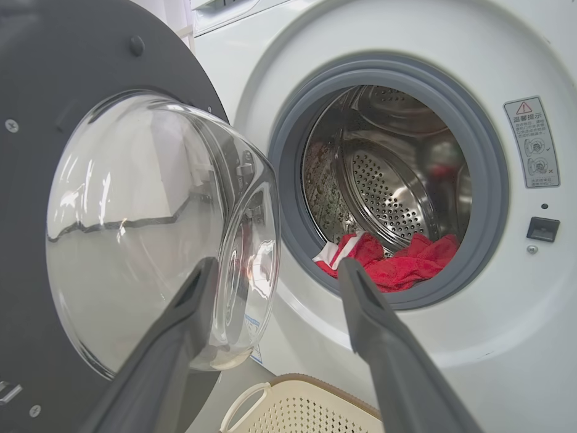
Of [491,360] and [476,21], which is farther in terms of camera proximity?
[491,360]

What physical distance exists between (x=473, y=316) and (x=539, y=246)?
0.365 feet

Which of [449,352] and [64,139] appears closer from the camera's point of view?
[64,139]

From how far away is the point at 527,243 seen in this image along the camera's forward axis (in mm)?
308

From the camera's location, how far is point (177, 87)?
0.313 meters

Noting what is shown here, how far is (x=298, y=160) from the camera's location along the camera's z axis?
1.772ft

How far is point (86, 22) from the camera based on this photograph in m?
0.219

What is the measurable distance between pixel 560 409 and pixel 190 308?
428 millimetres

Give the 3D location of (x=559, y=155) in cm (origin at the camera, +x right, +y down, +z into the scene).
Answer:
(23.6, -5.3, 27.5)

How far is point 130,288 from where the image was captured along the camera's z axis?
0.227 m

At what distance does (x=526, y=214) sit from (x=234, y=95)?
417 millimetres

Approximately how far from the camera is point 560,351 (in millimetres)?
295

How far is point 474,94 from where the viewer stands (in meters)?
0.306

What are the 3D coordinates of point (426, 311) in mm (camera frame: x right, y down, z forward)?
(183, 126, 402)

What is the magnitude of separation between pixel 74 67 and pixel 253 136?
325 mm

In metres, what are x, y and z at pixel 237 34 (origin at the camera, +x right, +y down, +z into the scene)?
(-0.076, -0.266, 0.458)

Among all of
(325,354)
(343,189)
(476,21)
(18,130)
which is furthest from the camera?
(343,189)

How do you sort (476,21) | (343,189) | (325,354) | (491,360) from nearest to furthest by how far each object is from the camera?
(476,21)
(491,360)
(325,354)
(343,189)

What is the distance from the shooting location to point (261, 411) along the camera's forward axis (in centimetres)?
50.7

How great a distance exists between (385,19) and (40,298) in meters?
0.400

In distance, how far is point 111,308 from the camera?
217 mm

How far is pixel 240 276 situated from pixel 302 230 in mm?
247

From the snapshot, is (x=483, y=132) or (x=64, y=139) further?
(x=483, y=132)
